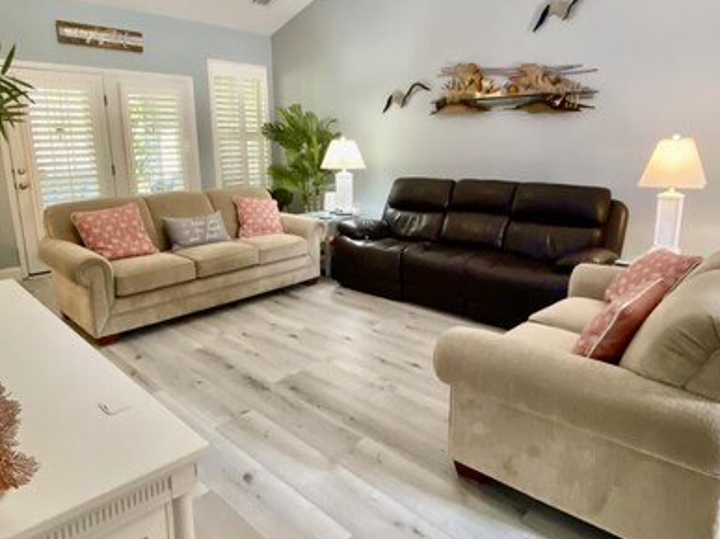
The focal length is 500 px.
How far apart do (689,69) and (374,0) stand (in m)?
2.93

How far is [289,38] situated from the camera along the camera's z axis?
19.3 feet

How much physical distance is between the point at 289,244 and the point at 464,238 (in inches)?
57.0

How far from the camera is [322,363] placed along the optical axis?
2997 millimetres

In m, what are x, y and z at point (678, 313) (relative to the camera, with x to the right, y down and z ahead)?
(0.92, 0.12, 1.46)

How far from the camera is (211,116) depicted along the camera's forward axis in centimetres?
567

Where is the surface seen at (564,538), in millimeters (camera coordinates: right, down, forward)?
(697, 905, 1756)

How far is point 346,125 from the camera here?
5.50m

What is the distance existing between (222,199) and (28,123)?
73.8 inches

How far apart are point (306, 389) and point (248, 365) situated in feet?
1.54

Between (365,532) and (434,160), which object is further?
(434,160)

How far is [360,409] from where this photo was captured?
8.24 ft

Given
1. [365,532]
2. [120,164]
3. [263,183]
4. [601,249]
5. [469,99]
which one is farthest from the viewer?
[263,183]

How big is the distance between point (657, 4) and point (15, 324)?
13.6ft

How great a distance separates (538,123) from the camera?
4.03 metres

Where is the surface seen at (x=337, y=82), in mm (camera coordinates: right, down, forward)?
(-240, -2076, 5446)

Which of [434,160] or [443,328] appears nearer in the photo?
[443,328]

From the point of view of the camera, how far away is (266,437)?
90.9 inches

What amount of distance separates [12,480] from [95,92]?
4.90 meters

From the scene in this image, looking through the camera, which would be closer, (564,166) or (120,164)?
(564,166)

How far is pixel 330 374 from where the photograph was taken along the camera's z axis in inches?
113

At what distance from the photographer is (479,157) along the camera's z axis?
444cm

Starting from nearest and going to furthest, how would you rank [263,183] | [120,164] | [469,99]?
1. [469,99]
2. [120,164]
3. [263,183]
